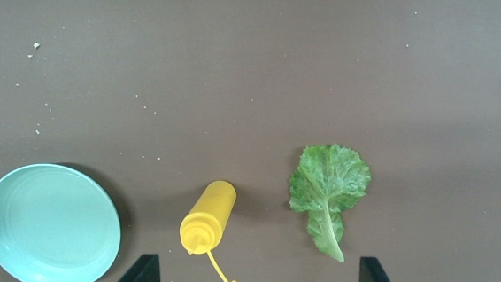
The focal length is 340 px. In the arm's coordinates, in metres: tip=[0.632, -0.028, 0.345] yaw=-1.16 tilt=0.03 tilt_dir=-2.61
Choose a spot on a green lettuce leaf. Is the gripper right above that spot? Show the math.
Green lettuce leaf: pixel (331, 177)
Spot straight below the gripper: (275, 146)
Offset right in the picture: about 0.082 m
Offset up in the picture: about -0.045 m
Picture right, in the arm's axes = (cos(yaw), sin(yaw)) = (cos(-1.16), sin(-1.16)) = (0.399, -0.917)
Picture up, in the arm's axes = (-sin(yaw), cos(yaw)) = (0.917, 0.399)
Move = offset right * picture right + offset up * picture up = 0.082 * (0.399, -0.917) + (-0.045) * (0.917, 0.399) = (-0.009, -0.093) m
Goal = tip + move = (0.632, -0.028) + (-0.009, -0.093) = (0.623, -0.121) m
Length of the move = sqrt((-0.009)^2 + (-0.093)^2) = 0.093 m
Lined up (within 0.02 m)? 0.093 >= 0.02, so no
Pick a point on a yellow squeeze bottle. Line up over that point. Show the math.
Yellow squeeze bottle: pixel (201, 229)
Spot straight below the gripper: (275, 146)
Offset right in the picture: about -0.077 m
Offset up in the picture: about -0.065 m
Picture right, in the arm's axes = (cos(yaw), sin(yaw)) = (cos(-1.16), sin(-1.16)) = (0.399, -0.917)
Picture up, in the arm's axes = (-sin(yaw), cos(yaw)) = (0.917, 0.399)
Move = offset right * picture right + offset up * picture up = -0.077 * (0.399, -0.917) + (-0.065) * (0.917, 0.399) = (-0.090, 0.045) m
Goal = tip + move = (0.632, -0.028) + (-0.090, 0.045) = (0.542, 0.017) m
Length of the move = sqrt((-0.090)^2 + 0.045^2) = 0.101 m
Lined up before moving (within 0.02 m)? 0.101 >= 0.02, so no
